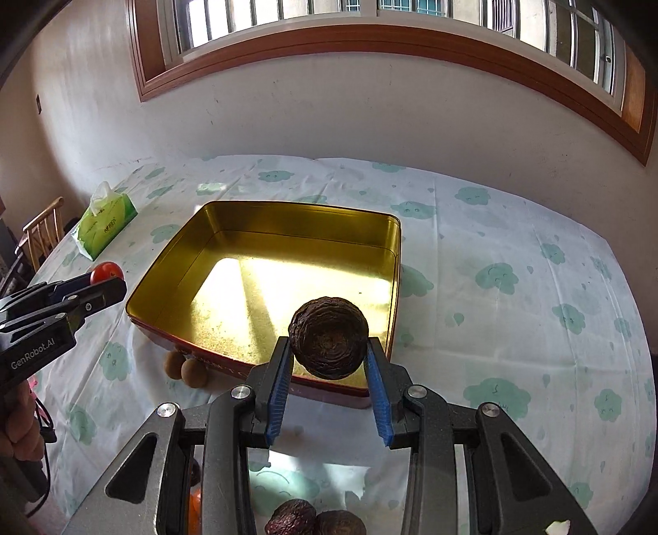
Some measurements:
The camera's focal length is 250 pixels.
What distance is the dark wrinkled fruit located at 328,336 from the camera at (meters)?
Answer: 0.110 m
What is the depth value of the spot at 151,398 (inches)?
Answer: 6.8 in
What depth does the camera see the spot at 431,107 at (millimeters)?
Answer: 402 mm
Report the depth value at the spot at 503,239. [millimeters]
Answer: 288 mm
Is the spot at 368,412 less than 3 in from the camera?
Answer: No
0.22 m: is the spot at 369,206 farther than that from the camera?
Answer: Yes
